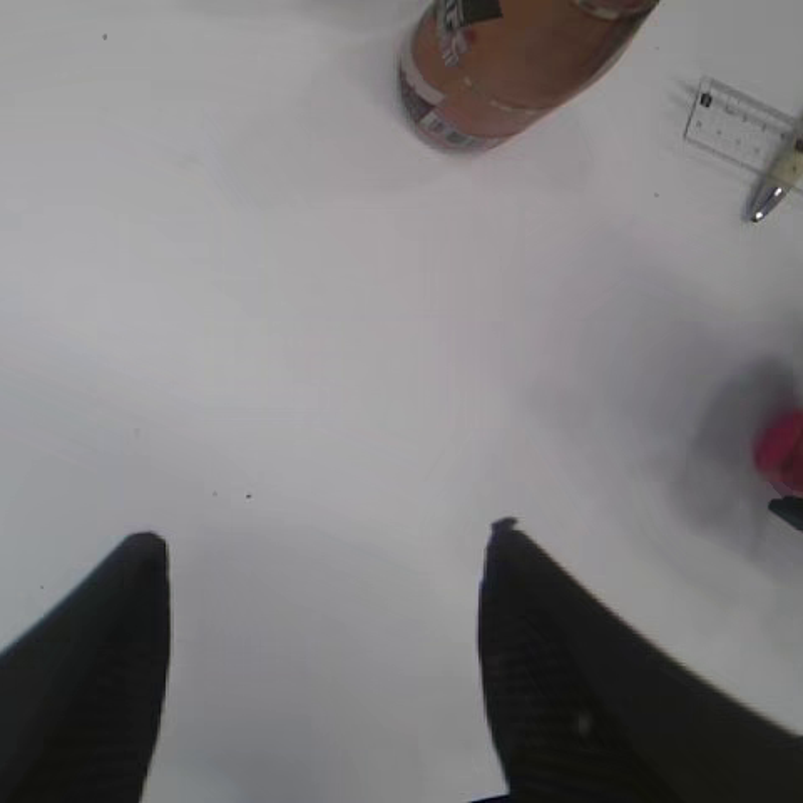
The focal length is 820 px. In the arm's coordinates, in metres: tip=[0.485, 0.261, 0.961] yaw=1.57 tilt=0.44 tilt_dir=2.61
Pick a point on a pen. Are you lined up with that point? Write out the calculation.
Pen: at (800, 151)
Where the gripper would land: (200, 459)
Offset right in the picture ≈ 0.254 m
Offset up in the picture ≈ 0.130 m
Picture right, in the arm's axes = (cos(yaw), sin(yaw)) = (cos(1.57), sin(1.57)) = (0.001, 1.000)
Picture up, in the arm's axes = (-sin(yaw), cos(yaw)) = (-1.000, 0.001)
Move = offset right · picture right + offset up · picture up = 0.254 · (0.001, 1.000) + 0.130 · (-1.000, 0.001) = (-0.130, 0.254) m
Target = tip + move = (0.485, 0.261) + (-0.130, 0.254) = (0.355, 0.515) m
Distance to move = √((-0.130)² + 0.254²) = 0.285 m
Lined up (within 0.02 m)? 0.285 ≥ 0.02, so no
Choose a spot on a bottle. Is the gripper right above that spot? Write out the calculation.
Bottle: at (487, 66)
Where the gripper would land: (200, 459)
Offset right in the picture ≈ 0.083 m
Offset up in the picture ≈ 0.131 m
Picture right, in the arm's axes = (cos(yaw), sin(yaw)) = (cos(1.57), sin(1.57)) = (0.001, 1.000)
Picture up, in the arm's axes = (-sin(yaw), cos(yaw)) = (-1.000, 0.001)
Move = offset right · picture right + offset up · picture up = 0.083 · (0.001, 1.000) + 0.131 · (-1.000, 0.001) = (-0.131, 0.083) m
Target = tip + move = (0.485, 0.261) + (-0.131, 0.083) = (0.354, 0.344) m
Distance to move = √((-0.131)² + 0.083²) = 0.155 m
Lined up (within 0.02 m)? 0.155 ≥ 0.02, so no
